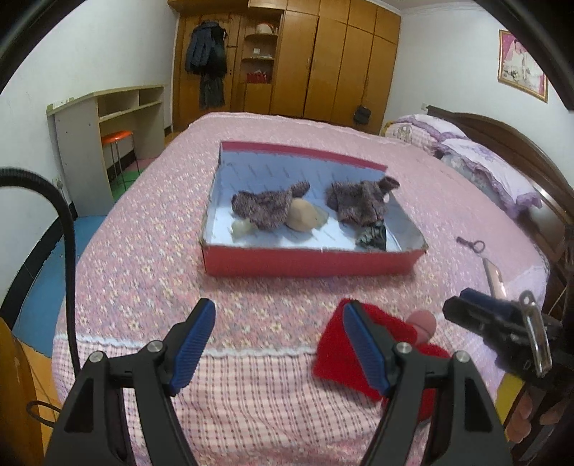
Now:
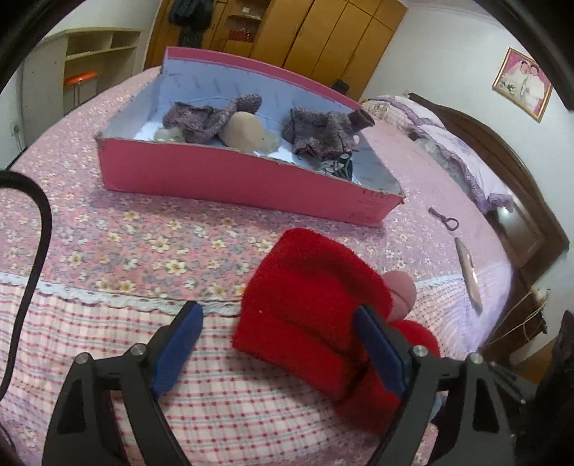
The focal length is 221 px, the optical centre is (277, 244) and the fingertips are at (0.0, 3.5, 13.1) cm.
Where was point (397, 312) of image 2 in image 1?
[420, 340]
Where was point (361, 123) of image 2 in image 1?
[388, 187]
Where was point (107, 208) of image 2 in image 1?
[215, 290]
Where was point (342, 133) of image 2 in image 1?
[375, 203]
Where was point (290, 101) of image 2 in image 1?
[330, 174]
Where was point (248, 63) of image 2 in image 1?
[291, 149]
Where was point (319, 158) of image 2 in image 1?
[360, 225]
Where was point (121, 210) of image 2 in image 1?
[227, 291]
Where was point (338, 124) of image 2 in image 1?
[371, 195]
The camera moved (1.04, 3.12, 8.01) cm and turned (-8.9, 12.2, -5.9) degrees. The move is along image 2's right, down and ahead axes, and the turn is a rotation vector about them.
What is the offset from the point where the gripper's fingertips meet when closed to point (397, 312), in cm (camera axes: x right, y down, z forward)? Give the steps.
Match in image 1: (420, 340)
Lens distortion: too large to triangulate
Estimated depth ≈ 13.5 cm
Right of the camera ≈ 8.5 cm
Down from the camera ≈ 4.8 cm
From the fingertips = (right, down, depth) - fingertips = (8.5, 4.8, 13.5) - (0.0, 3.5, 13.1) = (8.5, 1.3, 0.4) cm
Between the fingers? no
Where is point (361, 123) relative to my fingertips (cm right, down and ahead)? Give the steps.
Match in image 1: (388, 187)
Lens distortion: too large to triangulate
Estimated depth ≈ 22.2 cm
Right of the camera ≈ 10.1 cm
Down from the camera ≈ -14.7 cm
From the fingertips = (right, down, depth) - fingertips = (10.1, -14.7, 22.2) - (0.0, 3.5, 13.1) = (10.1, -18.2, 9.1) cm
Between the fingers? no
